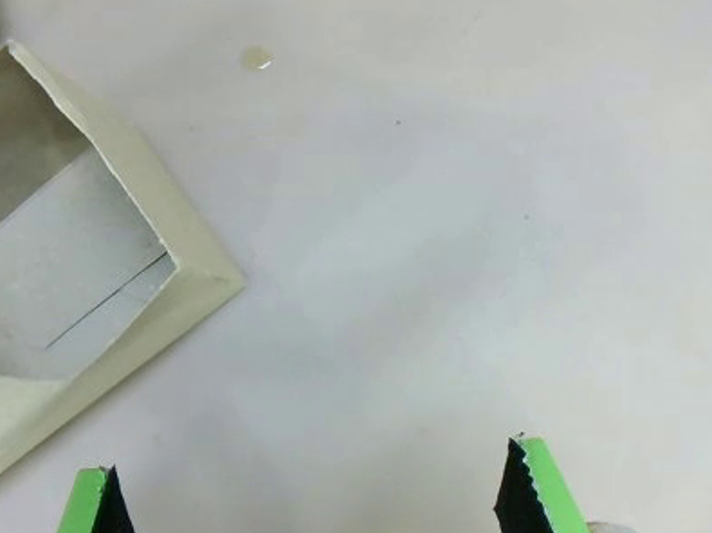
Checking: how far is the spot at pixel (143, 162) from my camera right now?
The camera is 211 mm from the spot at pixel (143, 162).

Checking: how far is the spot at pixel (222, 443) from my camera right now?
The camera is 237 mm from the spot at pixel (222, 443).

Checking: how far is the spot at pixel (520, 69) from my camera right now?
The camera is 251 mm from the spot at pixel (520, 69).

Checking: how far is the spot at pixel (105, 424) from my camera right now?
The camera is 239 mm from the spot at pixel (105, 424).

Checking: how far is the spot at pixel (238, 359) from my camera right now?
The camera is 241 mm from the spot at pixel (238, 359).

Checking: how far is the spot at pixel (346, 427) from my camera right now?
The camera is 237 mm from the spot at pixel (346, 427).

